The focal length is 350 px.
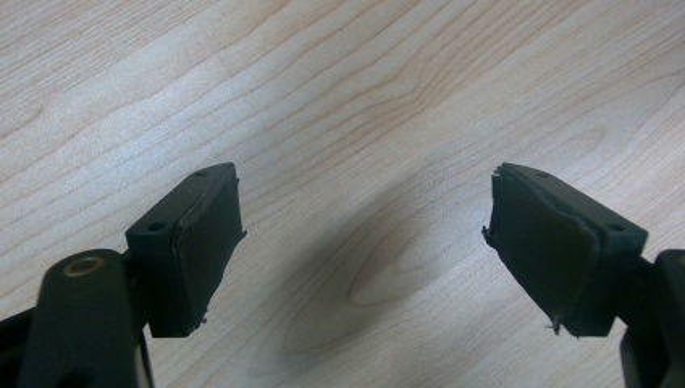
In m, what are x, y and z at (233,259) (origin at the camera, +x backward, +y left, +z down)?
(-0.134, 0.042, 0.025)

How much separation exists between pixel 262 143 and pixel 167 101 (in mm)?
42

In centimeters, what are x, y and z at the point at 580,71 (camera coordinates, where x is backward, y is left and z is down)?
(-14.7, -10.1, -5.2)

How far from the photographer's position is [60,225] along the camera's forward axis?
13.3 cm

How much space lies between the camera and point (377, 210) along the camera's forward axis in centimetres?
13.8

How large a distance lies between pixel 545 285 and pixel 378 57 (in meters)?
0.10

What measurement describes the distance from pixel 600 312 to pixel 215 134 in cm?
13.2

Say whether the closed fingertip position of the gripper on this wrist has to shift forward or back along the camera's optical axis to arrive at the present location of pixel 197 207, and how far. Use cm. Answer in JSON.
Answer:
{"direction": "back", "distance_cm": 2.7}

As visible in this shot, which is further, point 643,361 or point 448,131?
point 448,131

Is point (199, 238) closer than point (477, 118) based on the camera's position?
Yes

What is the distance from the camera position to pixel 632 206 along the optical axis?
14.2 centimetres

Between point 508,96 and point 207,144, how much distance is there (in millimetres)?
124

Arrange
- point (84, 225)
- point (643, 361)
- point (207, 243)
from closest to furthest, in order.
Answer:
point (643, 361) < point (207, 243) < point (84, 225)

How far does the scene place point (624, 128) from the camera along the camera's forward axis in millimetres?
146

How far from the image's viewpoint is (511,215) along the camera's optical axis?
0.316ft

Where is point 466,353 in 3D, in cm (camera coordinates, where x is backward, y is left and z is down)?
(-13.4, -4.7, 6.1)

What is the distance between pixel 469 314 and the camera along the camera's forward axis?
0.14m

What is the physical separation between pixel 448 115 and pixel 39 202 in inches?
6.43

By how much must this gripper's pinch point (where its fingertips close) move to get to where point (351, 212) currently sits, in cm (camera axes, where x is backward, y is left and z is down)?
(-3.0, 0.1, 1.2)

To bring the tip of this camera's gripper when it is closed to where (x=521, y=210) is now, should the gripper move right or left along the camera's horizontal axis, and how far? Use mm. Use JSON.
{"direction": "right", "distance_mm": 42}

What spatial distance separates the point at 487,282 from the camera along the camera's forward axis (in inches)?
5.39

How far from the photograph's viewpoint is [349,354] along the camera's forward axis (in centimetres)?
13.2

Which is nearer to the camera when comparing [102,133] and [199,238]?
[199,238]

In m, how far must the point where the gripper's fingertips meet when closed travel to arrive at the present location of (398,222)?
0.04

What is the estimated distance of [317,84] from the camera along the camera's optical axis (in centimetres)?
14.2

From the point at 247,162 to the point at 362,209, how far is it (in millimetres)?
49

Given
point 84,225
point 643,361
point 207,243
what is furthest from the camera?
point 84,225
